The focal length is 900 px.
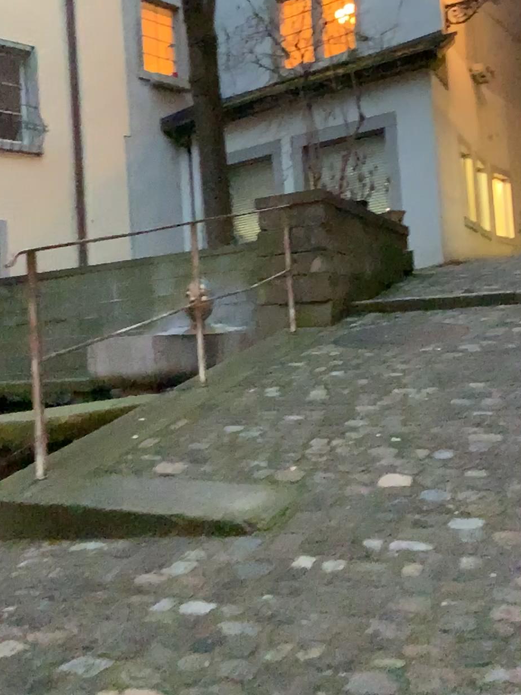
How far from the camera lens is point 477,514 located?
98.1 inches

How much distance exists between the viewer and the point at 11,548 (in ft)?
8.76

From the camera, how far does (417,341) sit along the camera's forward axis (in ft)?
15.2

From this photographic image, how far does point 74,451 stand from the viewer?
137 inches

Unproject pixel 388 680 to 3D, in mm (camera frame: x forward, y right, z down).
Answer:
(1697, 234, 609)

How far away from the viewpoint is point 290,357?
4626 millimetres

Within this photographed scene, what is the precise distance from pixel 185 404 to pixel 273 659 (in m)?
2.22

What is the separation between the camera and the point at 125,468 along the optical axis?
3.19 m

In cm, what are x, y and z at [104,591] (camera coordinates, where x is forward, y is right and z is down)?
(225, -39, 60)

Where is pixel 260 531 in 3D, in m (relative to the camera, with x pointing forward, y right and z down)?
(2.54, 0.00, 0.51)

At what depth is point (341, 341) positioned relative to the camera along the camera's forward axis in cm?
485

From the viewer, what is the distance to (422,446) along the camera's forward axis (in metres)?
3.09

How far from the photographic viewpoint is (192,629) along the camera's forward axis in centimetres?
198
